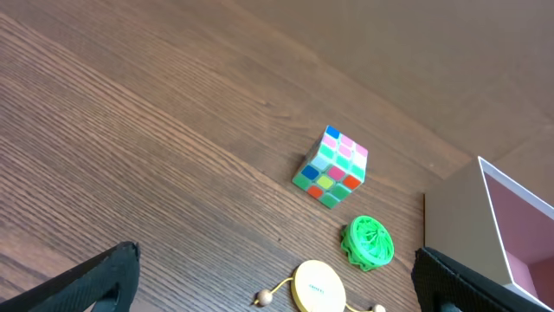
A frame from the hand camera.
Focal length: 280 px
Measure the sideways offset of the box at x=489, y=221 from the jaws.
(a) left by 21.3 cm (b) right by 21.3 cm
b
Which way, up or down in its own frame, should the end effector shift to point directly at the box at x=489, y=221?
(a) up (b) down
b
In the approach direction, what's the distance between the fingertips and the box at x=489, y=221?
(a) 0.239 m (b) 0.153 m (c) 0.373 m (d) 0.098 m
b
